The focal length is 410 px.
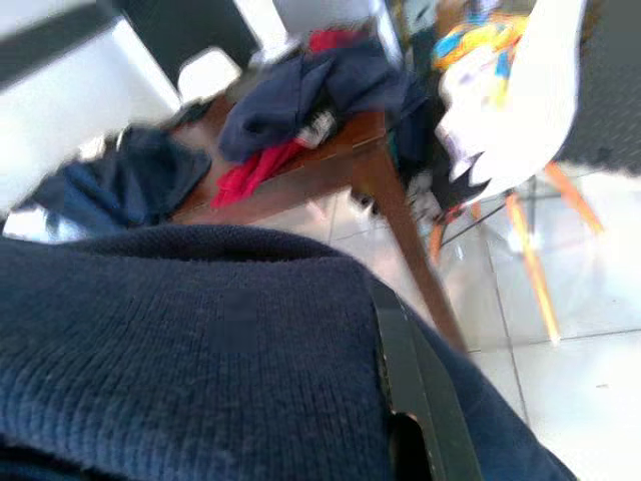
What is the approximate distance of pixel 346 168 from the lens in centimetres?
62.1

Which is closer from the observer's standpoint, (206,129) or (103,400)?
(103,400)

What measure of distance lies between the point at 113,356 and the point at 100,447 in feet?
0.045

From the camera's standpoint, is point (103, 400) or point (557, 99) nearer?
point (103, 400)

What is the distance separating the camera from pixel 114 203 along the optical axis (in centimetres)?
69.7

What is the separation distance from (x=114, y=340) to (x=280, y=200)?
0.604 m

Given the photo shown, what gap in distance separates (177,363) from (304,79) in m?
0.610

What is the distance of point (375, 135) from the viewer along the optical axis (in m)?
0.592

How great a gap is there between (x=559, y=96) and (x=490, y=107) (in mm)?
117

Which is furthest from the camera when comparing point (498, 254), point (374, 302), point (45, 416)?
point (498, 254)

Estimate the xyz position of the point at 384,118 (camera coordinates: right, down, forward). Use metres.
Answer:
(0.101, -0.176, 0.625)

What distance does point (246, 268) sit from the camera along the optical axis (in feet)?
0.332

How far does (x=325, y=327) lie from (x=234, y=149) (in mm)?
586

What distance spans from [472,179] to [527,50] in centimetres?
22.4

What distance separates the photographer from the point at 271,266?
0.338ft

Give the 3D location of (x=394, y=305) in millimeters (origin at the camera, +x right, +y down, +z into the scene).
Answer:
(16, 16, 88)

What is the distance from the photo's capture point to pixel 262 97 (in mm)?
628

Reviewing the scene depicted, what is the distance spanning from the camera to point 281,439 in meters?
0.062

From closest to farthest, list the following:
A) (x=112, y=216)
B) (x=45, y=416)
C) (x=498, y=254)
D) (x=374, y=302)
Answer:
(x=45, y=416) < (x=374, y=302) < (x=112, y=216) < (x=498, y=254)

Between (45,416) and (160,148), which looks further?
(160,148)

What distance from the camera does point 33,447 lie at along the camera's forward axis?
0.228ft

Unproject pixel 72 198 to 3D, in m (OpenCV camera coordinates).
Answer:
(-0.422, -0.058, 0.697)

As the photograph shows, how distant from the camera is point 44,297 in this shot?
3.06 inches
